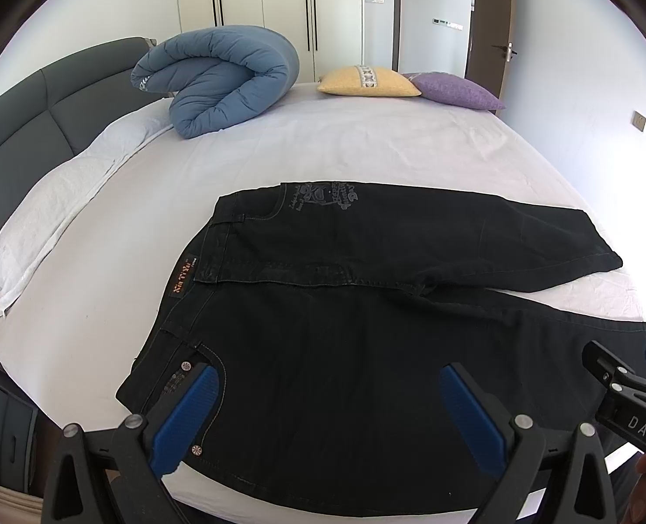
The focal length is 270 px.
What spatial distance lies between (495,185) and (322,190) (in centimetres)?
37.6

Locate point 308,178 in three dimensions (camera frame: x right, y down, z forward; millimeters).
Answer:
(-28, -159, 492)

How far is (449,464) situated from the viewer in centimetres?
15.7

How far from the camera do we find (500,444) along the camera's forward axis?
0.052 metres

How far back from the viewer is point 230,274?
313mm

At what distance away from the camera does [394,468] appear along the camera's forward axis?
0.531 feet

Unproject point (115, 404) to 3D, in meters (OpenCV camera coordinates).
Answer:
(-0.248, 0.163, 0.209)

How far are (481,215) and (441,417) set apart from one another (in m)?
0.326

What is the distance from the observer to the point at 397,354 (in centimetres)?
23.5

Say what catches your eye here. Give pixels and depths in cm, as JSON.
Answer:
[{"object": "bed", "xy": [371, 150], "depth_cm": 57.0}]

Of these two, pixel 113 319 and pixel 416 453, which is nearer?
pixel 416 453

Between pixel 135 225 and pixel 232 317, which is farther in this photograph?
pixel 135 225

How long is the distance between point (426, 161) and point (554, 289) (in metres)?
0.379

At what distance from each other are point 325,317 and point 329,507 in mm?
183

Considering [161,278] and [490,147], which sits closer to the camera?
[161,278]

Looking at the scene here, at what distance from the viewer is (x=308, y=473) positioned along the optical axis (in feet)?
0.538

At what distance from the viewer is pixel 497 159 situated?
56.2 cm

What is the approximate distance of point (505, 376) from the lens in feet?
0.672
